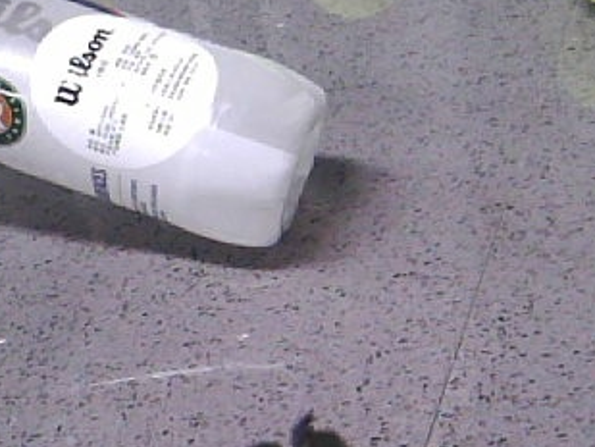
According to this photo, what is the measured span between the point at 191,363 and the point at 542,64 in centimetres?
23.0

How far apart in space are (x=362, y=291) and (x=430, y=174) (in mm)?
75

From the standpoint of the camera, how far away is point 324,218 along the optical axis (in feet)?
1.304

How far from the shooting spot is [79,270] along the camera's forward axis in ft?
1.297

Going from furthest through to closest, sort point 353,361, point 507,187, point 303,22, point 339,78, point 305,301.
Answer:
point 303,22 → point 339,78 → point 507,187 → point 305,301 → point 353,361

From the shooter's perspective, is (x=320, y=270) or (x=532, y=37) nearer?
(x=320, y=270)

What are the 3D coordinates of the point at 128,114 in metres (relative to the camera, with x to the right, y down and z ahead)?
(-0.063, -0.041, 0.355)

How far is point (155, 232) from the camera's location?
407mm

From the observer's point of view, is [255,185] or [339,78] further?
[339,78]

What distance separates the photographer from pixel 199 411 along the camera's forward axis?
1.078 ft

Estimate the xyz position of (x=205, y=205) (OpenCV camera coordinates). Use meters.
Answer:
(-0.035, -0.007, 0.358)

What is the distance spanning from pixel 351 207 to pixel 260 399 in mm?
105

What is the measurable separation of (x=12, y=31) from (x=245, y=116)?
0.095 m

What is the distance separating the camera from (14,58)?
35.8cm

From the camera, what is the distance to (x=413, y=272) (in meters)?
0.365

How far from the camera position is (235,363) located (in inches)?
13.50

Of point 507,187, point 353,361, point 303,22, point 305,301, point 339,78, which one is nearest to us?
point 353,361

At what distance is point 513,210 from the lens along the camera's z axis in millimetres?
383

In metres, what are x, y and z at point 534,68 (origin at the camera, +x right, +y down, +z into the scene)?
(0.112, -0.074, 0.457)

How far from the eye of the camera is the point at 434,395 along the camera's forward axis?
1.045 feet

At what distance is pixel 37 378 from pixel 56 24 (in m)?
0.135

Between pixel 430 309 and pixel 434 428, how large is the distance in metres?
0.054

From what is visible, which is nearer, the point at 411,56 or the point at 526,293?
the point at 526,293
